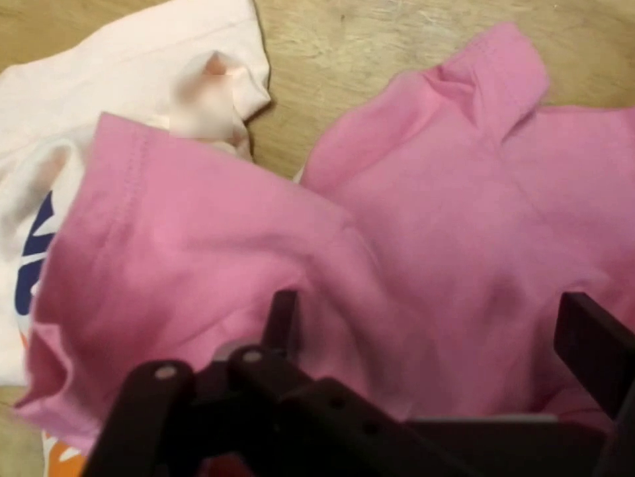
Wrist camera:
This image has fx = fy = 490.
The camera is separated from point (227, 55) by 23.7 cm.
Between point (217, 134) and point (482, 138), the one that lies farther from the camera is point (217, 134).
The real-world distance between point (456, 87) and point (482, 138) is approximately 2.5 cm.
